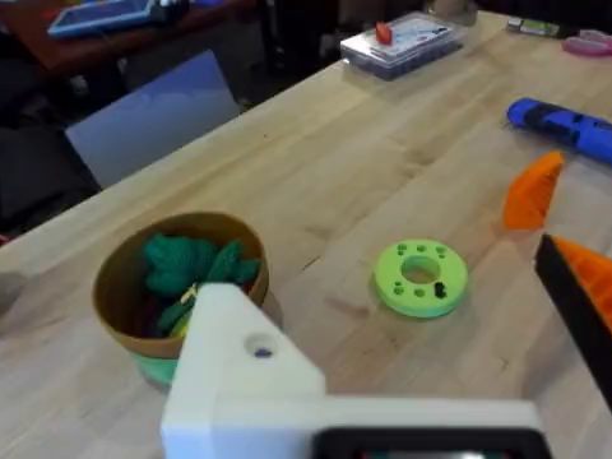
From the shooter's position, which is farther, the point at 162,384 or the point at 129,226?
the point at 129,226

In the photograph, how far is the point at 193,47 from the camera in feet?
10.769

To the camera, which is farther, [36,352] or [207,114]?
[207,114]

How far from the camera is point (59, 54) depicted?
133.2cm

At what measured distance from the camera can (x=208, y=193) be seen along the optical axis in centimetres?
61.2

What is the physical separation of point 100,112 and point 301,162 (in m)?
1.091

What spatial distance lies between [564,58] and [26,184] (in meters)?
1.358

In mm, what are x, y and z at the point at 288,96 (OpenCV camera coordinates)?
(-28, -224, 785)

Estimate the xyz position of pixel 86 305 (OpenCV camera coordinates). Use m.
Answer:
(-0.230, 0.079, 0.493)

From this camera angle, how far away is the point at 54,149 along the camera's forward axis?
57.47 inches

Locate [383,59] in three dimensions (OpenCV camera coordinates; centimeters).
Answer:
(12.9, -28.4, 77.4)

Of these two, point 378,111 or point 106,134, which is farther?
point 106,134

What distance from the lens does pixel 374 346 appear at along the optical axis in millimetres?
414

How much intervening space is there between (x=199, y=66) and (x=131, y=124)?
33.9cm

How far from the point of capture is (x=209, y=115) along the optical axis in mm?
1749

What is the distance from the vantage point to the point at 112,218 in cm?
59.7

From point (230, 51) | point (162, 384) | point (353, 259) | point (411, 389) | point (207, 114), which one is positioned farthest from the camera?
point (230, 51)

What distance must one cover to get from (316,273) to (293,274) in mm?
24

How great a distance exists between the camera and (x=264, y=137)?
700 millimetres

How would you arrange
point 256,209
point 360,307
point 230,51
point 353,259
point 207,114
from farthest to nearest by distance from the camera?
1. point 230,51
2. point 207,114
3. point 256,209
4. point 353,259
5. point 360,307

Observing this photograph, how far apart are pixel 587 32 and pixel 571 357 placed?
2.215 feet

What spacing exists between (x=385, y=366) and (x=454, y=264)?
124 millimetres

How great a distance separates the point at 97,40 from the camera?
1384 mm
